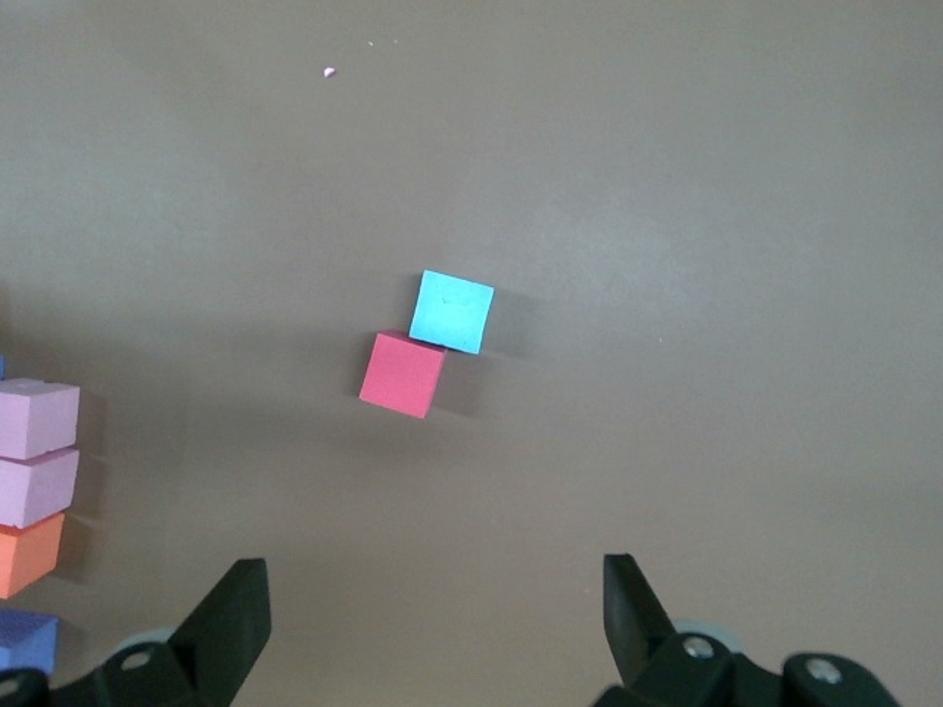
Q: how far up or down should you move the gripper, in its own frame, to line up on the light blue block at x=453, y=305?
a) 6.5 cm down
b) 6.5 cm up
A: b)
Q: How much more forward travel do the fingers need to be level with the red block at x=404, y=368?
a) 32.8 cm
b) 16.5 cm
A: a)
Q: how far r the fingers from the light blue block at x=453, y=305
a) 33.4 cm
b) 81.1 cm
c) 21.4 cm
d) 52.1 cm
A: a)
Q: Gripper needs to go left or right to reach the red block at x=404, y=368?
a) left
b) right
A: a)
